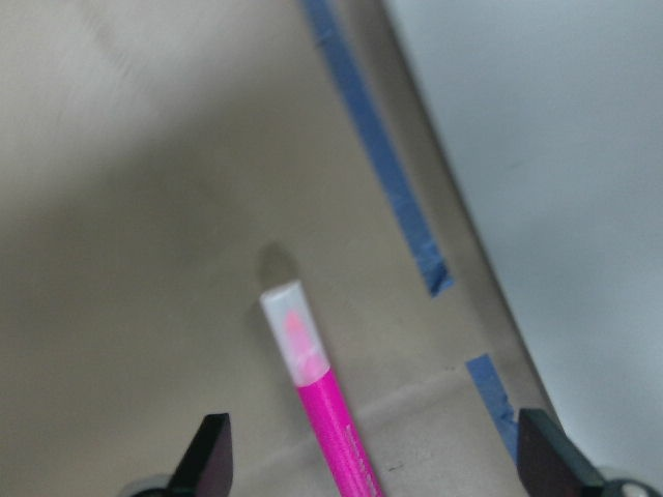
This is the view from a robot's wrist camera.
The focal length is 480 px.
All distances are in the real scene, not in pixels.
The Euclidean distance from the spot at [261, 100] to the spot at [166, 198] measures 5.2 cm.
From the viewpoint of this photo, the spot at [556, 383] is 20.2 cm away.
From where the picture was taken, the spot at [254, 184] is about 18.4 cm away.
